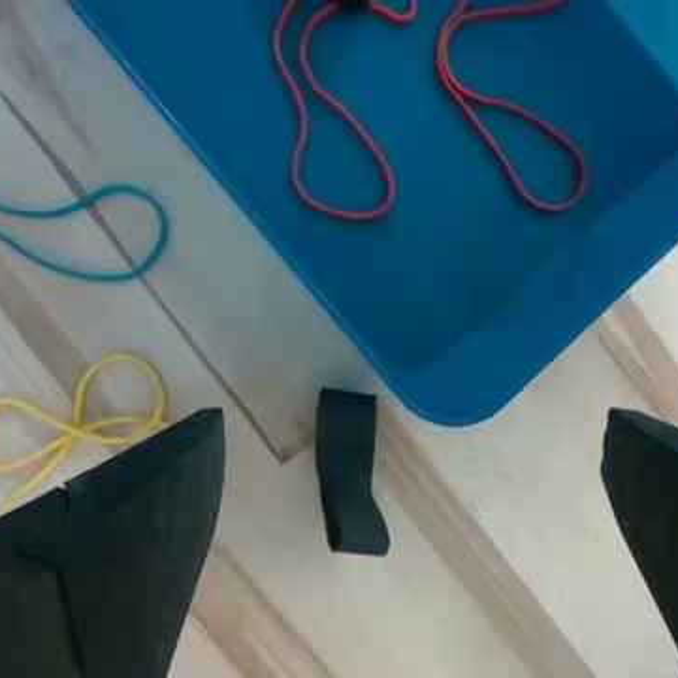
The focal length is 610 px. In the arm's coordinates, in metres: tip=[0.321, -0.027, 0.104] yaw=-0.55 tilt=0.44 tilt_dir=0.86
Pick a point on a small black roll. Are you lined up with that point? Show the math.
Small black roll: pixel (349, 471)
Spot straight below the gripper: (379, 414)
Gap right in the image ≈ -0.010 m
Gap up in the image ≈ -0.020 m
Image right, in the arm's axes = (cos(yaw), sin(yaw)) = (cos(-0.55), sin(-0.55)) = (0.853, -0.523)
Image up, in the arm's axes = (-sin(yaw), cos(yaw)) = (0.523, 0.853)
Move = gap right * image right + gap up * image up = -0.010 * (0.853, -0.523) + (-0.020) * (0.523, 0.853) = (-0.019, -0.012) m
New position = tip + move = (0.321, -0.027) + (-0.019, -0.012) = (0.302, -0.039) m
Distance to move = sqrt((-0.019)^2 + (-0.012)^2) = 0.022 m
Lined up (within 0.02 m)? 0.022 >= 0.02, so no
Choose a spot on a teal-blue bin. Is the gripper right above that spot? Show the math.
Teal-blue bin: pixel (562, 208)
Spot straight below the gripper: (379, 414)
Gap right in the image ≈ 0.072 m
Gap up in the image ≈ 0.077 m
Image right, in the arm's axes = (cos(yaw), sin(yaw)) = (cos(-0.55), sin(-0.55)) = (0.853, -0.523)
Image up, in the arm's axes = (-sin(yaw), cos(yaw)) = (0.523, 0.853)
Move = gap right * image right + gap up * image up = 0.072 * (0.853, -0.523) + 0.077 * (0.523, 0.853) = (0.102, 0.028) m
New position = tip + move = (0.321, -0.027) + (0.102, 0.028) = (0.423, 0.001) m
Distance to move = sqrt(0.102^2 + 0.028^2) = 0.106 m
Lined up (within 0.02 m)? 0.106 >= 0.02, so no
